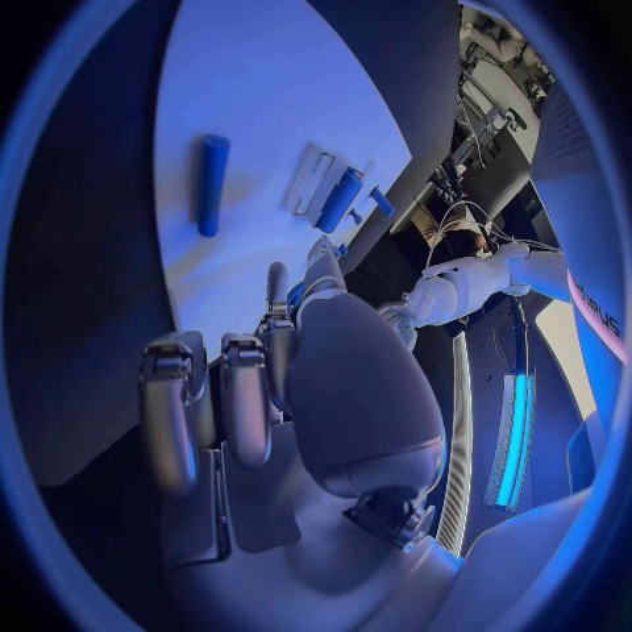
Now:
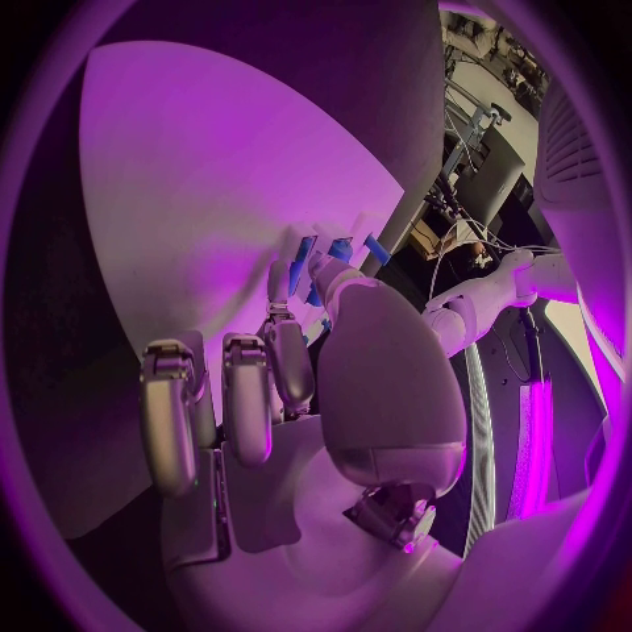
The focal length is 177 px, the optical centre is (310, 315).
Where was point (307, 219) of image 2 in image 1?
[328, 143]
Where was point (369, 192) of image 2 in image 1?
[381, 143]
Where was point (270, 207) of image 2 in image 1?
[302, 118]
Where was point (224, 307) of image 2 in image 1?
[246, 202]
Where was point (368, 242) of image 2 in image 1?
[375, 195]
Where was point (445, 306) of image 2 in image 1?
[440, 275]
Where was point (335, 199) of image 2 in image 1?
[352, 135]
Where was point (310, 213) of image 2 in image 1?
[330, 139]
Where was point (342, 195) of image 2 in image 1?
[359, 135]
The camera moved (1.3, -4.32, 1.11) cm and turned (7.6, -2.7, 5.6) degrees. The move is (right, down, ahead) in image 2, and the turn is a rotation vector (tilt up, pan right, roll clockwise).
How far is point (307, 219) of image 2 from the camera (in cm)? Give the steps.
Match in image 1: (328, 143)
Lens distortion: too large to triangulate
Estimated depth ≈ 13.0 cm
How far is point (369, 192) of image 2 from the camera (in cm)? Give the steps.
Match in image 1: (381, 143)
Lens distortion: too large to triangulate
Estimated depth ≈ 17.6 cm
